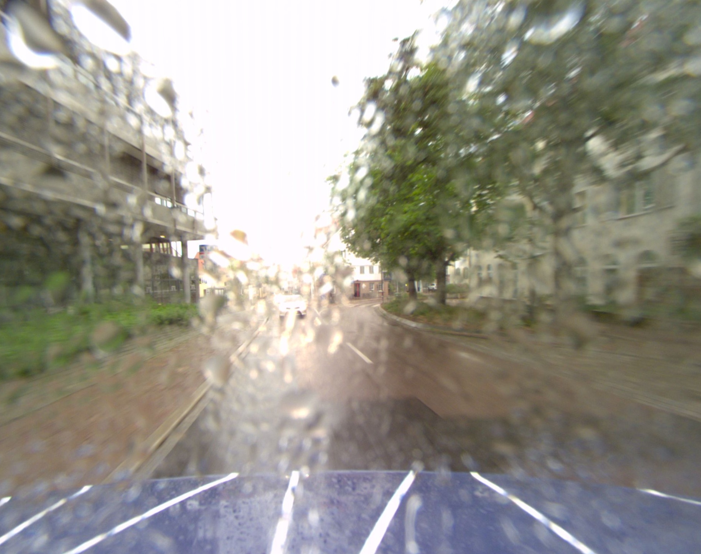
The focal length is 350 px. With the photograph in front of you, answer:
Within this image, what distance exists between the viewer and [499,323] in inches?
444

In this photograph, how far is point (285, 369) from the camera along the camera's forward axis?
713 centimetres

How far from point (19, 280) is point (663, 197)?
24.4 m

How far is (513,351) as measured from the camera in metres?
9.23

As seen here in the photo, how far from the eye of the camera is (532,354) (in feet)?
28.6

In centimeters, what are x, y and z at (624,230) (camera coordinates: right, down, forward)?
(1072, -180, 1612)

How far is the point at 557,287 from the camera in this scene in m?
10.3

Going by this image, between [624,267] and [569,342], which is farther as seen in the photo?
[624,267]

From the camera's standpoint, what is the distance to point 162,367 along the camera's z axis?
7.16 meters

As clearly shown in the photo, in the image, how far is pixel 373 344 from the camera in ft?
32.8

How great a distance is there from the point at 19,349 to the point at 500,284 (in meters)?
26.8

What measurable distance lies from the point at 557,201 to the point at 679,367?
4363mm

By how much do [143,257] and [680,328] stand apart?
2379 centimetres

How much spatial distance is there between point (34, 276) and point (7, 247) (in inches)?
66.6

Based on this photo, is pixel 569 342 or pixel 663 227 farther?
pixel 663 227

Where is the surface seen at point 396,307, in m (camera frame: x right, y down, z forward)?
(2.69, 1.99, 23.09)

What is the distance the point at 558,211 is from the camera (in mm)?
9938

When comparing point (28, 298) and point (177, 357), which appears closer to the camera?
point (177, 357)

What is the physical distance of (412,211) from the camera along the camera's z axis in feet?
51.9

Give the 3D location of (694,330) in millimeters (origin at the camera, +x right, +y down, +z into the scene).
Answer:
(8734, 1453, 10541)

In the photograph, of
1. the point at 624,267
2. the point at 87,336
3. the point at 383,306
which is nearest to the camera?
the point at 87,336

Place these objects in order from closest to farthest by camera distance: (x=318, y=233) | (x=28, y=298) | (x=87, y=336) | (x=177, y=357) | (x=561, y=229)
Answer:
(x=87, y=336)
(x=177, y=357)
(x=561, y=229)
(x=28, y=298)
(x=318, y=233)

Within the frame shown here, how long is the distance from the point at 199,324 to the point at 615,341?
1305 cm
